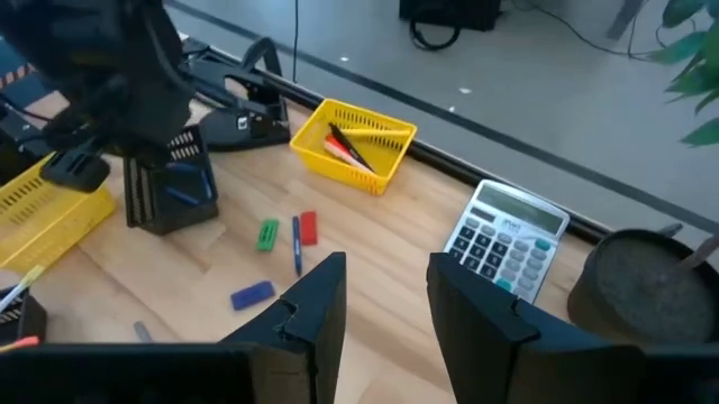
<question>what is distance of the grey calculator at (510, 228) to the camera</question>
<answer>46.1 cm</answer>
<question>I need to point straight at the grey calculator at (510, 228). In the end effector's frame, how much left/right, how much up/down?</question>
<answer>right: 18.4 cm, down: 13.4 cm</answer>
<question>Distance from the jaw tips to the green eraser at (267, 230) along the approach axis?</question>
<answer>35.5 cm</answer>
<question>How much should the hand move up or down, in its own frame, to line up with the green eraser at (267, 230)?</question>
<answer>down: 15.1 cm</answer>
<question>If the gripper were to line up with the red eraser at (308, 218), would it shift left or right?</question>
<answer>left</answer>
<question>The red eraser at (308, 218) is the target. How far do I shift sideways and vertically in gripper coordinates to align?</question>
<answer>left: 7.7 cm, down: 13.9 cm</answer>
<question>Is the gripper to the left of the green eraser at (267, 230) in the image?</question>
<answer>no</answer>
